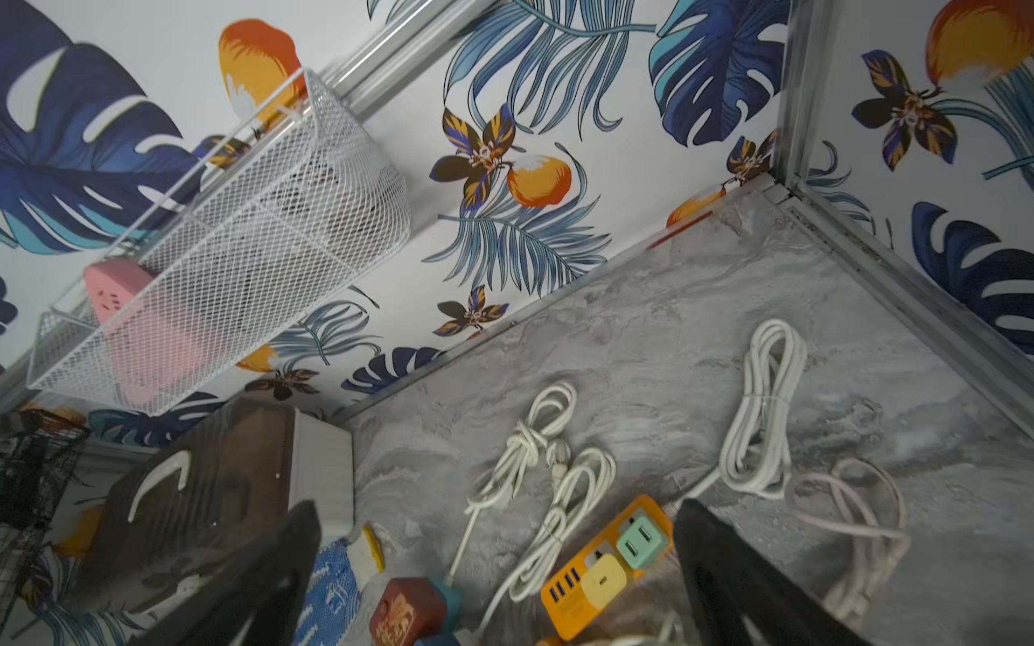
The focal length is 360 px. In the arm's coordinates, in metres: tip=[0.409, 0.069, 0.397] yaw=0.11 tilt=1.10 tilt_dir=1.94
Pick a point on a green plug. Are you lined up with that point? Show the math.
Green plug: at (641, 541)
Going straight down, the gripper lands at: (661, 558)
Error right in the picture ≈ -0.015 m
Error up in the picture ≈ 0.014 m
Picture right, in the arm's axes = (cos(yaw), sin(yaw)) = (cos(0.11), sin(0.11)) = (0.994, 0.110)
Picture up, in the arm's axes = (-sin(yaw), cos(yaw)) = (-0.110, 0.994)
Move = error right × picture right + error up × picture up = -0.015 × (0.994, 0.110) + 0.014 × (-0.110, 0.994) = (-0.016, 0.012) m
Target = tip + move = (0.409, 0.069) + (-0.016, 0.012) = (0.393, 0.081) m
Length of the move = √((-0.016)² + 0.012²) = 0.02000 m
Lined up (within 0.02 m)? 0.02000 ≥ 0.02, so no
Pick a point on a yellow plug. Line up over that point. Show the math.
Yellow plug: at (603, 581)
Going straight down, the gripper lands at: (661, 558)
Error right in the picture ≈ -0.057 m
Error up in the picture ≈ -0.019 m
Picture right, in the arm's axes = (cos(yaw), sin(yaw)) = (cos(0.11), sin(0.11)) = (0.994, 0.110)
Picture up, in the arm's axes = (-sin(yaw), cos(yaw)) = (-0.110, 0.994)
Move = error right × picture right + error up × picture up = -0.057 × (0.994, 0.110) + (-0.019) × (-0.110, 0.994) = (-0.055, -0.025) m
Target = tip + move = (0.409, 0.069) + (-0.055, -0.025) = (0.354, 0.044) m
Length of the move = √((-0.055)² + (-0.025)²) = 0.060 m
Lined up already (within 0.02 m)? 0.060 ≥ 0.02, so no
